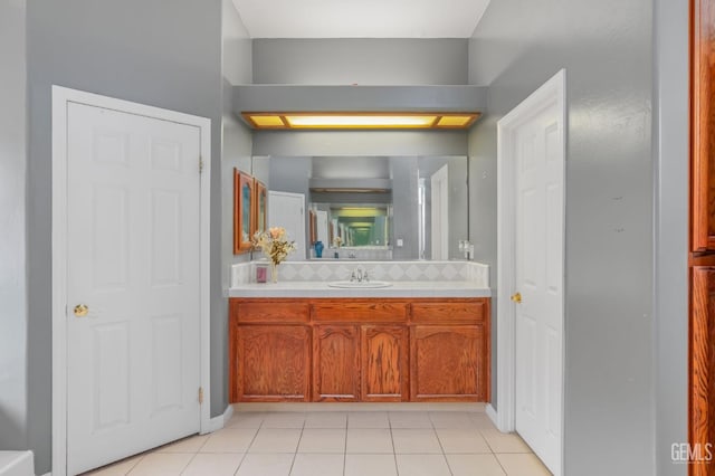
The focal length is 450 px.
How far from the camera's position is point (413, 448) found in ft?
9.09

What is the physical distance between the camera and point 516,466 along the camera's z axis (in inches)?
100

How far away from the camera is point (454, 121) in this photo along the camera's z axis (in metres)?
3.68

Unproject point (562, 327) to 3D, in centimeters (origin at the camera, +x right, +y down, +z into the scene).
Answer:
(94, 41, 208)

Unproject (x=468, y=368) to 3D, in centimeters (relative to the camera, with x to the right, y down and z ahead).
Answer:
(80, 94, 328)

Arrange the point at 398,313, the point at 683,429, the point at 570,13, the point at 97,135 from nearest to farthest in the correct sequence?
the point at 683,429 → the point at 570,13 → the point at 97,135 → the point at 398,313

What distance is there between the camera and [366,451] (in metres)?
2.72

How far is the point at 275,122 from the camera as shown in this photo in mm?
3709

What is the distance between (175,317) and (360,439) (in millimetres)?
1392

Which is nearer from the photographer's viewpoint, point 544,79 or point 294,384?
point 544,79

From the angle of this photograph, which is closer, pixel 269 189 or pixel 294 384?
pixel 294 384

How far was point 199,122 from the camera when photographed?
9.54ft

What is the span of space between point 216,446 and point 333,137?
254cm

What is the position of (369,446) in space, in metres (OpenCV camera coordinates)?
(0.07, 1.28, 2.79)

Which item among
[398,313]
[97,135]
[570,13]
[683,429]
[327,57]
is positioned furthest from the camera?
[327,57]

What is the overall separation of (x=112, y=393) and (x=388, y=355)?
175 centimetres

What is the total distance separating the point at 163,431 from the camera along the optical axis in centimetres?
277

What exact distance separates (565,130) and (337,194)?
222 cm

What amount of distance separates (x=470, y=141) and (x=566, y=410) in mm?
2399

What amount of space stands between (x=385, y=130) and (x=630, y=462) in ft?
9.96

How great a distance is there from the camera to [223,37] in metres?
3.04

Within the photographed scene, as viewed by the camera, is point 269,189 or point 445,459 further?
point 269,189

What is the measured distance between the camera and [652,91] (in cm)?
140
